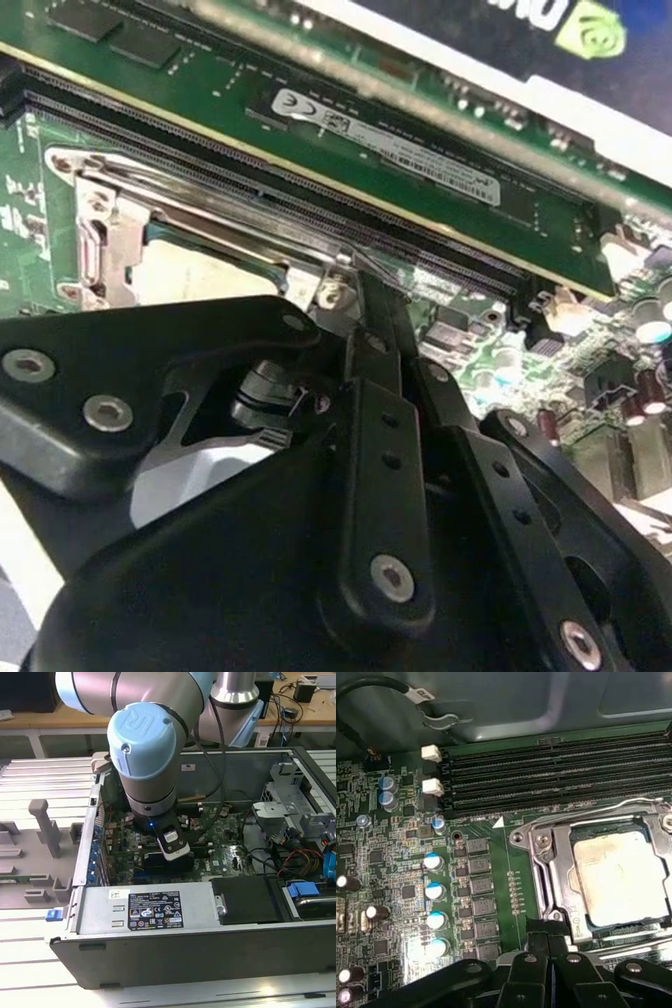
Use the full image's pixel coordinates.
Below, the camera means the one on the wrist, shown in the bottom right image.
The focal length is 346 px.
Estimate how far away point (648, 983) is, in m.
0.101
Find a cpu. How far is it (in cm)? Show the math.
Position in the image: (622, 873)
Endpoints: (613, 833), (630, 921)
Apparent size = sqrt((630 - 613)^2 + (921 - 833)^2) = 90 px
Real size ≈ 4.4 cm
Distance from the camera = focal length * real size / apparent size = 346 * 4.4 / 90 = 16.9 cm
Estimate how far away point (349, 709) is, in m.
0.167
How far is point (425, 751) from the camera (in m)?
0.187
